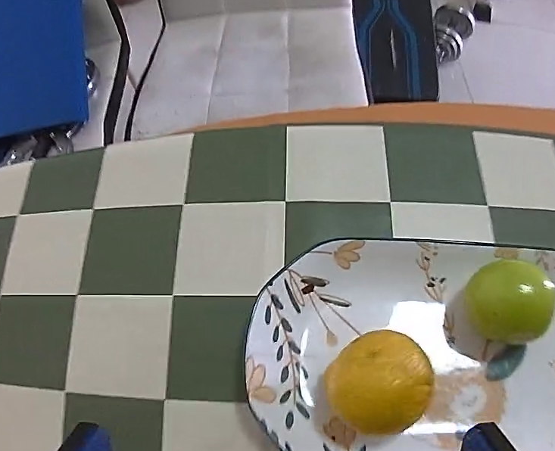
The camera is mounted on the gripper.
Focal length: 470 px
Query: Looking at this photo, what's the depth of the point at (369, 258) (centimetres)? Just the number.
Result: 31.3
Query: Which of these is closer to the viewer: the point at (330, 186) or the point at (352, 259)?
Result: point at (352, 259)
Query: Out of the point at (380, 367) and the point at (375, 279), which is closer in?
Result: point at (380, 367)
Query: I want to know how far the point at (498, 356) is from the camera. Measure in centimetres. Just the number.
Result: 28.7
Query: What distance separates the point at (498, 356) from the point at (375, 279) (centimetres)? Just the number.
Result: 10.3
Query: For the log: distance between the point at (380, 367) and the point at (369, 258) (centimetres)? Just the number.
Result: 9.3
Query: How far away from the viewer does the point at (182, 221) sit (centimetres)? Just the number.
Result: 36.1
